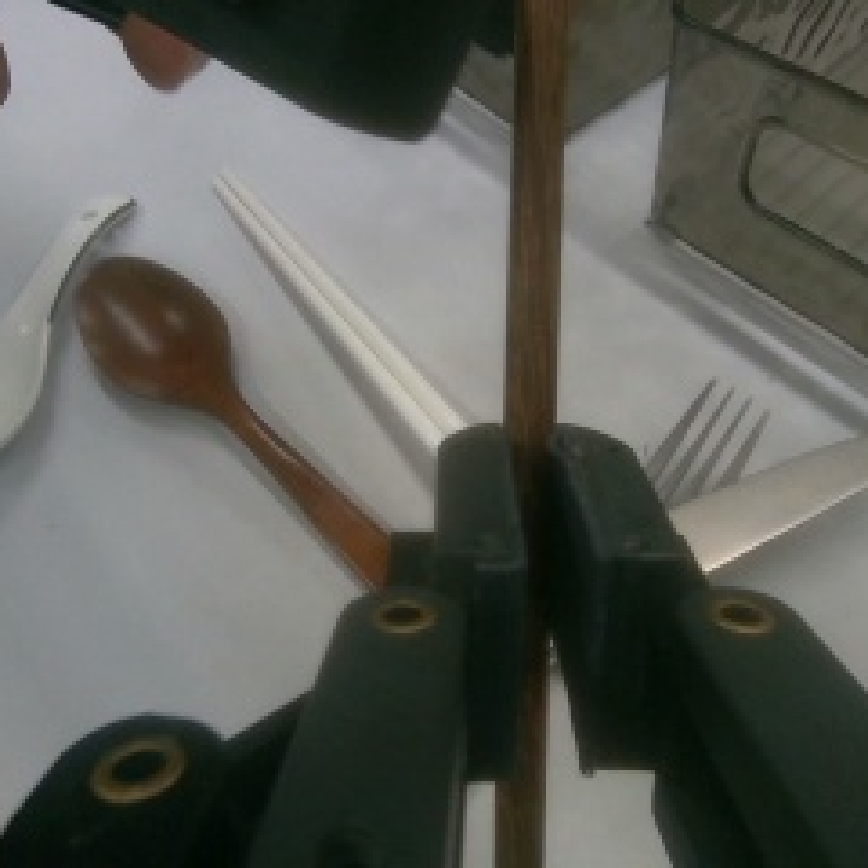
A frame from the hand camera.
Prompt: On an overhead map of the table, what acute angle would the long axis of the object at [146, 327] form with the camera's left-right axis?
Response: 40°

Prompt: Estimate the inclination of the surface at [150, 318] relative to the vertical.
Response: 79°

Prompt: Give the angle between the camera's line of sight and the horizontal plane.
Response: 59°

